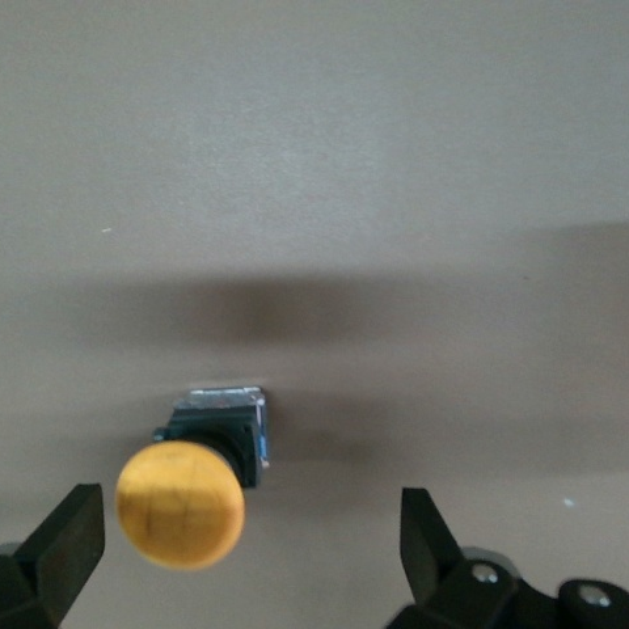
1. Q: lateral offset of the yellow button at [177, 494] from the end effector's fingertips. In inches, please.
0.8 inches left
